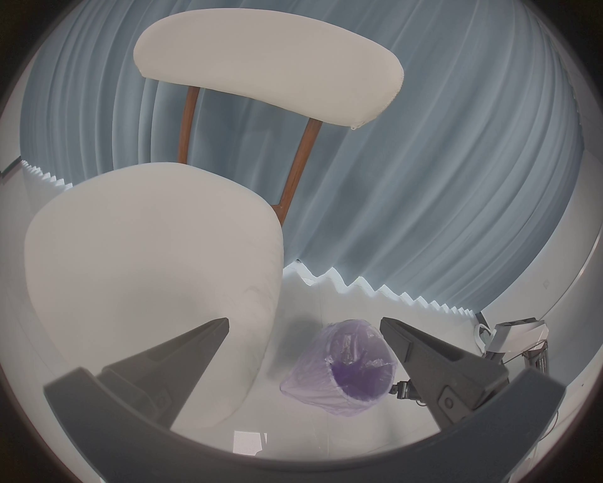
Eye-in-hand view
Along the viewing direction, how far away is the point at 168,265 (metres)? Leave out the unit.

0.141

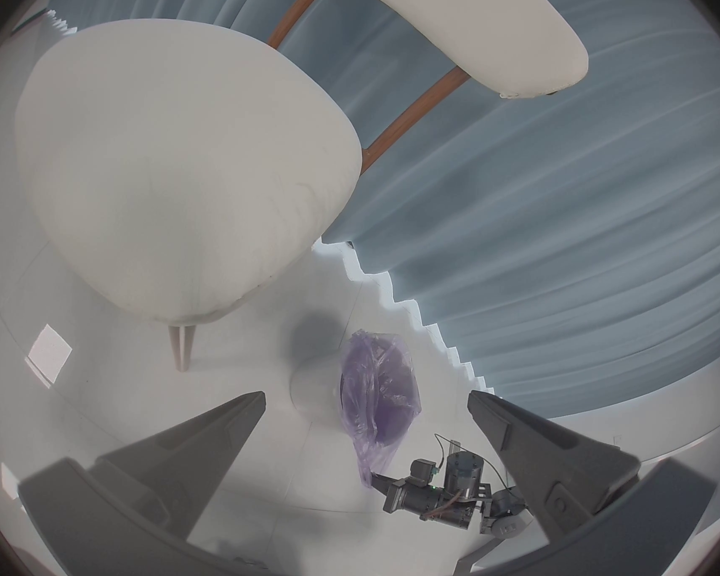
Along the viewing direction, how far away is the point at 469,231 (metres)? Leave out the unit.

0.579

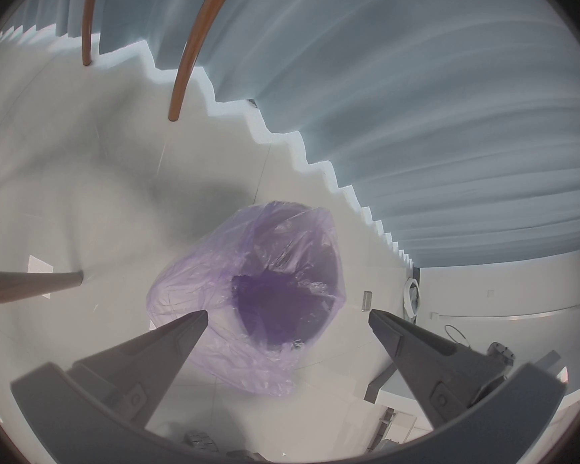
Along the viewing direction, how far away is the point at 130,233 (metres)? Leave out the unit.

0.274

